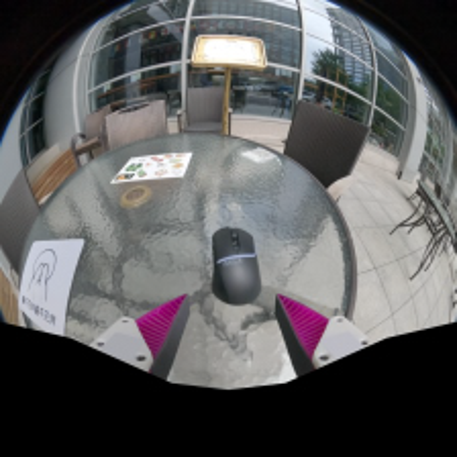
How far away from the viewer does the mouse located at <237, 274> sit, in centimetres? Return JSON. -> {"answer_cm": 20.5}
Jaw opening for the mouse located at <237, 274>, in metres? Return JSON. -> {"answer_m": 0.053}
